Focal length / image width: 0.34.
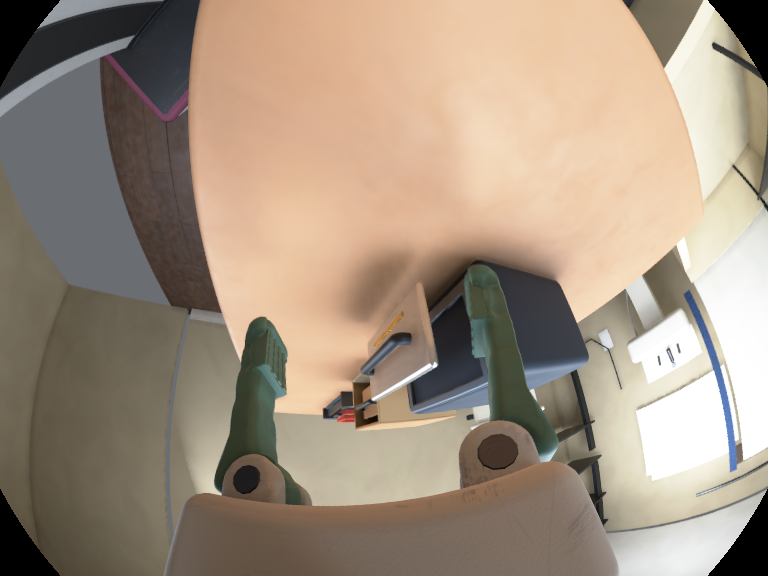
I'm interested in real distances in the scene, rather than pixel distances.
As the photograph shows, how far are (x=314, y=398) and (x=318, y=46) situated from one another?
629mm

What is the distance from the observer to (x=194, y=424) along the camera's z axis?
1199mm

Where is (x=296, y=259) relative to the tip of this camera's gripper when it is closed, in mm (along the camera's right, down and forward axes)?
(-51, -33, 34)

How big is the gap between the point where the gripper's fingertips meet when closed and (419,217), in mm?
64

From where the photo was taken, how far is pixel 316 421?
154.7 cm

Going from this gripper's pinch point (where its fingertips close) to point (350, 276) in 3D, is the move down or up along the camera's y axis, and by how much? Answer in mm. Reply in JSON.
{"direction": "up", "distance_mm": 22}

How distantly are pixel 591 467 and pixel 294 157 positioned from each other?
132.99 inches

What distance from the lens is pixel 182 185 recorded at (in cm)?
81.8

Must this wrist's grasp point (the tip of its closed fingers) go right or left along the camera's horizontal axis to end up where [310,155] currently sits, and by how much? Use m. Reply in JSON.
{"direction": "left", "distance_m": 0.027}

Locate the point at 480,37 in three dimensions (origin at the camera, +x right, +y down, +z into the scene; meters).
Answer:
(0.039, -0.100, 0.065)

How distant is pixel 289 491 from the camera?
0.05 metres

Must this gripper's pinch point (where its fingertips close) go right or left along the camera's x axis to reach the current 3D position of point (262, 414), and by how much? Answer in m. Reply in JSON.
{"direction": "left", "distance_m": 0.037}

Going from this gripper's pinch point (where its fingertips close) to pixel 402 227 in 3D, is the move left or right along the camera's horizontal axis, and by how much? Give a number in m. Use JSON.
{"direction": "right", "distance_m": 0.019}

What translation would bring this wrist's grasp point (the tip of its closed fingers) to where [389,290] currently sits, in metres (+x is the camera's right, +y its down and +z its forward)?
(0.012, -0.012, 0.075)

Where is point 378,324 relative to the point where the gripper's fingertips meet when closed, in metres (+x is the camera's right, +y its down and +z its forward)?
(0.002, 0.023, 0.125)

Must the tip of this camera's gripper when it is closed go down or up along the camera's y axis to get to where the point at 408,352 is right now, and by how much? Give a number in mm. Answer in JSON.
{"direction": "down", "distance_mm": 27}

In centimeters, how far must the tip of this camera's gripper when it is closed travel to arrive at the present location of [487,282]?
6.2

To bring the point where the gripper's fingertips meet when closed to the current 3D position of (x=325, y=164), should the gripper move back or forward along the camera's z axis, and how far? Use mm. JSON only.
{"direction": "back", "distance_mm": 21}

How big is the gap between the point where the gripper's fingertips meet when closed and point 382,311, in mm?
104

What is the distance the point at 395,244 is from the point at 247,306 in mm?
144
